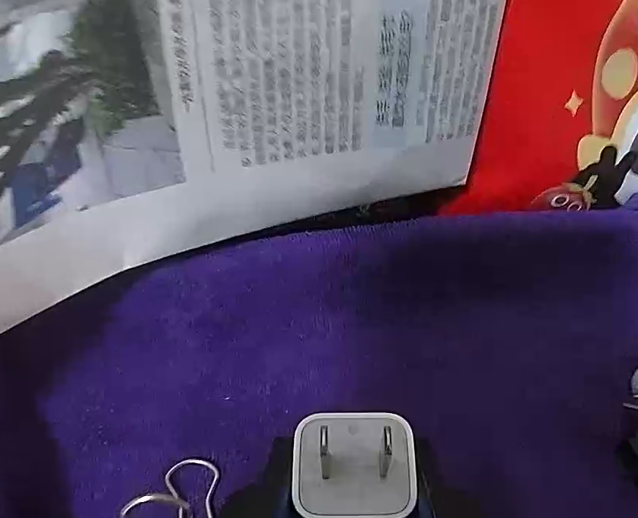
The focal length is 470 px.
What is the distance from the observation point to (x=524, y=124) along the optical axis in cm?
14.7

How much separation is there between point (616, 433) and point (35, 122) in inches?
8.23

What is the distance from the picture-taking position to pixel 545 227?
0.162 metres

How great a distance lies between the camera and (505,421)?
0.470ft

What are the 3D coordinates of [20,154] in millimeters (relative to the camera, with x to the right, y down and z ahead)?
(-77, -30, 101)

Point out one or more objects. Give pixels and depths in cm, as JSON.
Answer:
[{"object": "boxy white charger plug", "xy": [355, 475], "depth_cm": 9.1}]

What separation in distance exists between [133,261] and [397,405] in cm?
9.5

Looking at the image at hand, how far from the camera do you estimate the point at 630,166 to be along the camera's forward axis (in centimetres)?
16.1

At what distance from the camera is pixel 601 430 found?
0.456 ft

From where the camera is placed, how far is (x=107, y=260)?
12.4 cm

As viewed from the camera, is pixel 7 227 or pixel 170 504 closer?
pixel 7 227

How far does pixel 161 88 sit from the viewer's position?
0.108 metres

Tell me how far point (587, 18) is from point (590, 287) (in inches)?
4.28

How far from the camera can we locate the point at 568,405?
0.146m

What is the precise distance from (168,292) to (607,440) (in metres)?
0.161

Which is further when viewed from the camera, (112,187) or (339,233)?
(339,233)

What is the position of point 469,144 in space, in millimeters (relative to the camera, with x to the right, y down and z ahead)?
(49, -40, 148)

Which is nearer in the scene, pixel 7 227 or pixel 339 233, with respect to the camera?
pixel 7 227
